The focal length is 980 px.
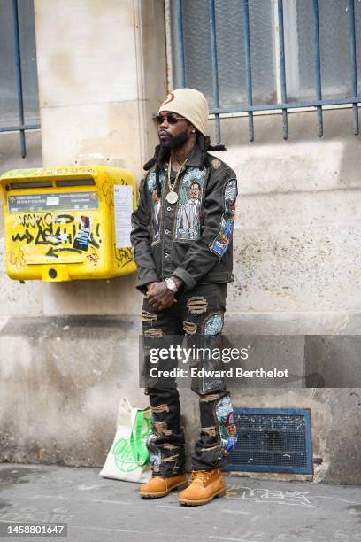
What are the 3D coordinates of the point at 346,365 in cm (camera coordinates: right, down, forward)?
(96, 54, 567)

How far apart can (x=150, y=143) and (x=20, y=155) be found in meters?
1.02

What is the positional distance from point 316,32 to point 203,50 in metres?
0.79

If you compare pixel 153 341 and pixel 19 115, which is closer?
pixel 153 341

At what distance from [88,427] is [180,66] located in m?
2.34

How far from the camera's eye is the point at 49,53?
6246mm

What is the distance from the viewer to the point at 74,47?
618 cm

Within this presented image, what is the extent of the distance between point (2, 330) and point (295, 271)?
1988 mm

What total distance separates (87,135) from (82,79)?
1.17ft

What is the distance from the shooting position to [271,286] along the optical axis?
5.93m

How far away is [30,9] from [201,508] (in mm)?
3512

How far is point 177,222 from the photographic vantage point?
5422mm

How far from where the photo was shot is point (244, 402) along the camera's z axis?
5906 mm

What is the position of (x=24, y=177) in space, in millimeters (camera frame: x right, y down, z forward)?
(-927, -554, 5840)

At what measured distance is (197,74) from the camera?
627 centimetres

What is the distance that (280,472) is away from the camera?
5805mm

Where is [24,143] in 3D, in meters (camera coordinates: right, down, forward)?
(-1.04, -0.84, 6.53)

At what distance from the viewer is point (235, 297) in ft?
19.7

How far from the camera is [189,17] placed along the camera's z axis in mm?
6258

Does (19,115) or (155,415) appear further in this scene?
(19,115)
